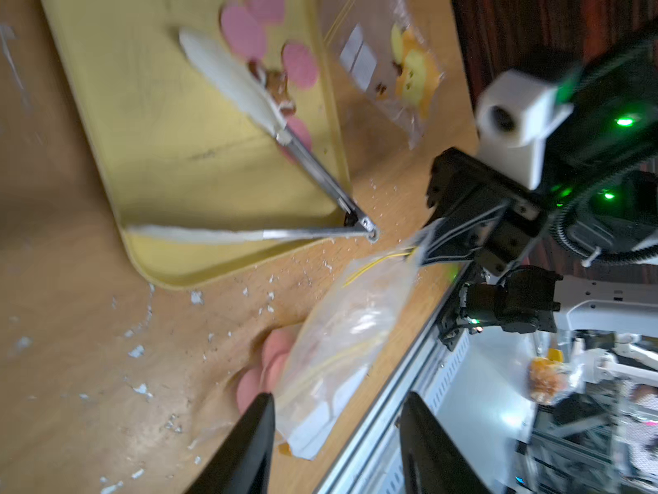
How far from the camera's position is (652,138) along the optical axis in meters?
0.170

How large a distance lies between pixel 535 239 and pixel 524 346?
2.390 feet

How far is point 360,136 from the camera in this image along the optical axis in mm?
365

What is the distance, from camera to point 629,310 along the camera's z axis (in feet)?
1.145

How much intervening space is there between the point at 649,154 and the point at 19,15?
39.2 cm

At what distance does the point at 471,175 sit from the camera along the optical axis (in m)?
0.212

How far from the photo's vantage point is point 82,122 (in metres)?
0.178

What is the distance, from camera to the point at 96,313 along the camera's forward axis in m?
0.183

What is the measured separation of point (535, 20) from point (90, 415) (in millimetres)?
790

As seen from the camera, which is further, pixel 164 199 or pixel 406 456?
pixel 164 199

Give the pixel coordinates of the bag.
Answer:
(339, 342)

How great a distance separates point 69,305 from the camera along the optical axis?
0.175 metres

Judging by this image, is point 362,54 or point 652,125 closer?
point 652,125

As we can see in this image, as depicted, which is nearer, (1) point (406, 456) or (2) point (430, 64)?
(1) point (406, 456)

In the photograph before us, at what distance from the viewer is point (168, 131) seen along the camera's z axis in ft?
0.700

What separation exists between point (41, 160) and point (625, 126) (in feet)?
1.182

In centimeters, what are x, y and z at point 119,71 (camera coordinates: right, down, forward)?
(-14.6, -11.5, 19.4)

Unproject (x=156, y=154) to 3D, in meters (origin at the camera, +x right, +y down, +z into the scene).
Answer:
(-0.129, -0.064, 0.207)
